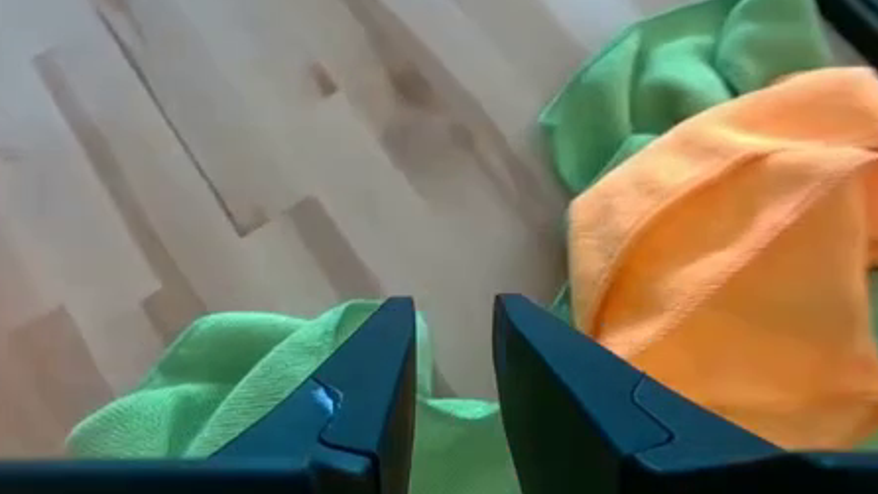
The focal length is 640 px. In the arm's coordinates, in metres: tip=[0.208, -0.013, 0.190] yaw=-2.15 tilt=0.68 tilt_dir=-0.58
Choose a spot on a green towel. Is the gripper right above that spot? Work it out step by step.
Green towel: at (235, 372)
Where the gripper would land: (434, 392)
Gap right in the image ≈ -0.089 m
Gap up in the image ≈ 0.011 m
Image right, in the arm's axes = (cos(yaw), sin(yaw)) = (cos(-2.15), sin(-2.15)) = (-0.547, -0.837)
Image up, in the arm's axes = (-sin(yaw), cos(yaw)) = (0.837, -0.547)
Move = gap right × image right + gap up × image up = -0.089 × (-0.547, -0.837) + 0.011 × (0.837, -0.547) = (0.058, 0.068) m
New position = tip + move = (0.208, -0.013) + (0.058, 0.068) = (0.266, 0.055) m
Distance to move = √(0.058² + 0.068²) = 0.089 m
Lined up (within 0.02 m)? 0.089 ≥ 0.02, so no
